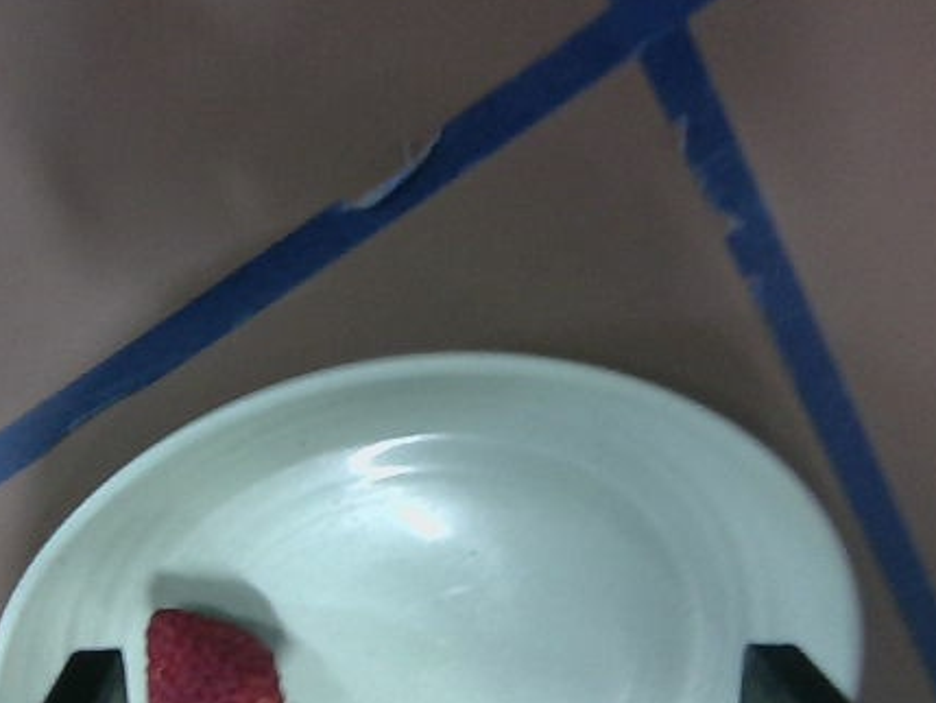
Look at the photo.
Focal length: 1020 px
Q: Are the gripper fingertips closer than 1 inch to the plate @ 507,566?
A: no
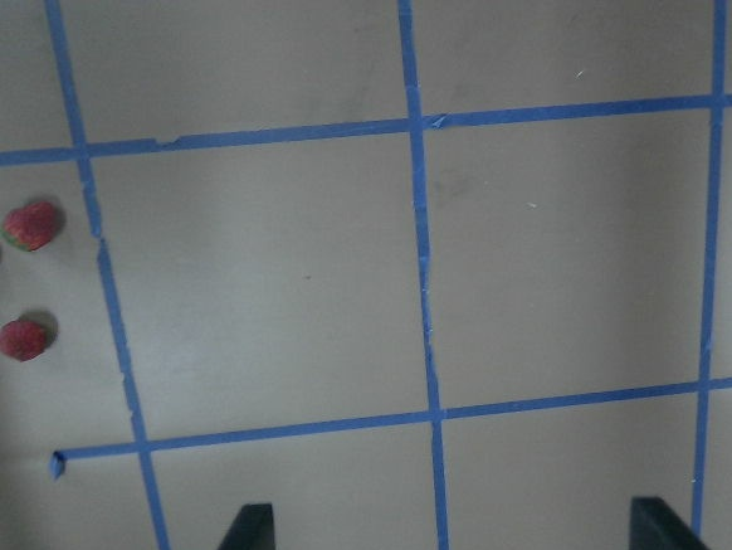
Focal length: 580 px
Q: Are the gripper fingertips closer than 20 inches to the strawberry @ 29,225?
A: yes
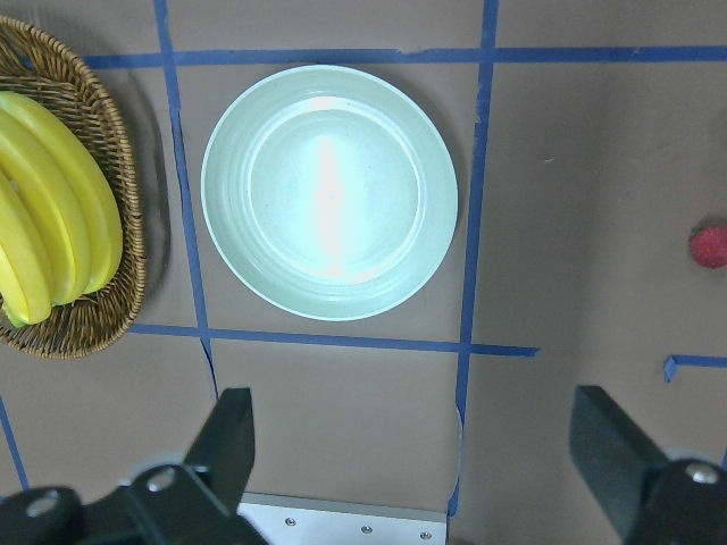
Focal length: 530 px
Q: Are the gripper fingertips closer than 20 inches to the strawberry?
A: yes
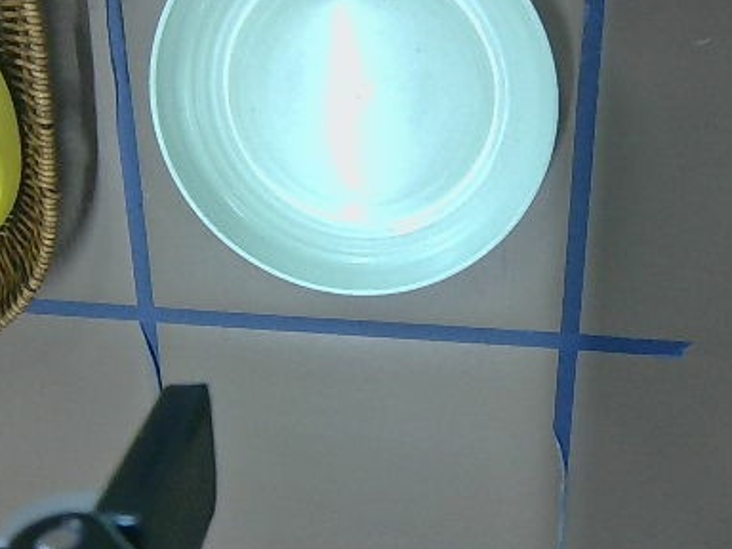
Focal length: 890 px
Q: Are the gripper fingertips closer than 21 inches to the plate @ 353,90?
A: yes
